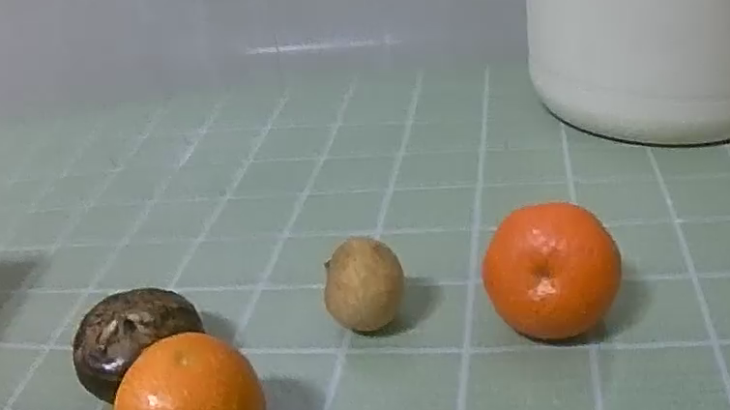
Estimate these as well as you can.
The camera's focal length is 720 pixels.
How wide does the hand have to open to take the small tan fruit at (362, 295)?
about 2.2 centimetres

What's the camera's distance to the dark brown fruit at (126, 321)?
about 18.4 centimetres

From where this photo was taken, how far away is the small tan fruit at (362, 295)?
about 19.9 centimetres

